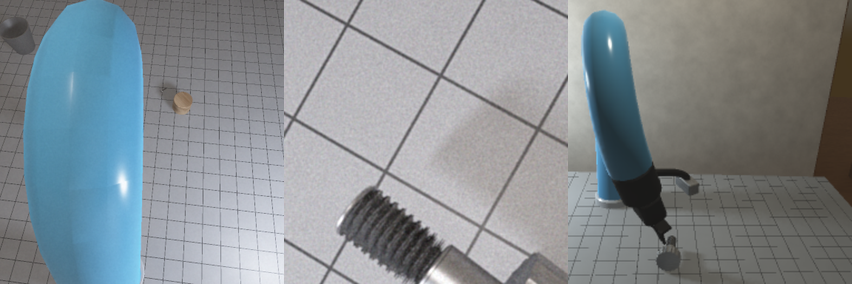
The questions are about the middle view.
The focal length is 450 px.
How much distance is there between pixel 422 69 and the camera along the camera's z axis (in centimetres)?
17.2

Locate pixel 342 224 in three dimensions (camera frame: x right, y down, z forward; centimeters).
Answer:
(-2.5, 2.5, 13.6)

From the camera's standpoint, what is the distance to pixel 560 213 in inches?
6.15

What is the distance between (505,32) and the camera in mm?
169

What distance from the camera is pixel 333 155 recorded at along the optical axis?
0.564ft

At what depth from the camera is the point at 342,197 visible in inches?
6.65

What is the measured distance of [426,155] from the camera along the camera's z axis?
16.7 cm

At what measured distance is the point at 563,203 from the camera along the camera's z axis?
6.16 inches

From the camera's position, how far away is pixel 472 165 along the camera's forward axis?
0.163 meters

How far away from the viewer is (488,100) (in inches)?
6.54
